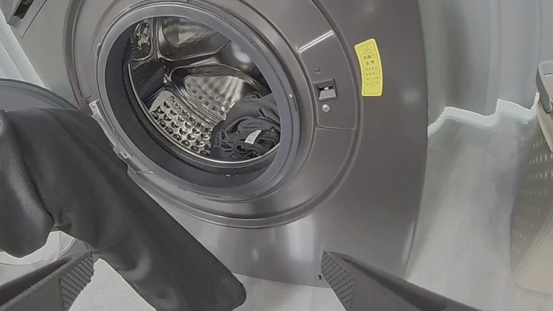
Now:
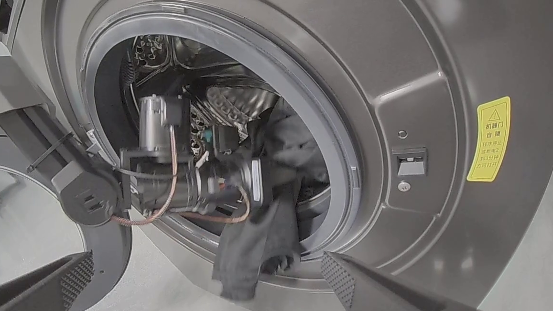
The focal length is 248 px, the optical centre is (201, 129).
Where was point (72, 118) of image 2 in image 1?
[77, 91]
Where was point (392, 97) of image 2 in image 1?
[307, 48]
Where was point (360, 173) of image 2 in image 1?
[296, 101]
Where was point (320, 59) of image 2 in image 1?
[265, 28]
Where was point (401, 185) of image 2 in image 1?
[323, 107]
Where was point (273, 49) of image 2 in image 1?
[238, 23]
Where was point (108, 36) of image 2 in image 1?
[127, 17]
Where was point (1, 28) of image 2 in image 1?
[18, 14]
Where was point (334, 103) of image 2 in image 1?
[275, 54]
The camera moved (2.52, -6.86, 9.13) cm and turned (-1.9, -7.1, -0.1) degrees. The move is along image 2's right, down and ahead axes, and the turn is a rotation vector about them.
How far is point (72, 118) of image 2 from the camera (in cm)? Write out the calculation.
Same point in image 1: (77, 91)
Lens distortion: too large to triangulate
Depth ≈ 36.9 cm
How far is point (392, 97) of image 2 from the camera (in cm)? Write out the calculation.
Same point in image 1: (307, 48)
Lens distortion: too large to triangulate
Depth ≈ 11.4 cm
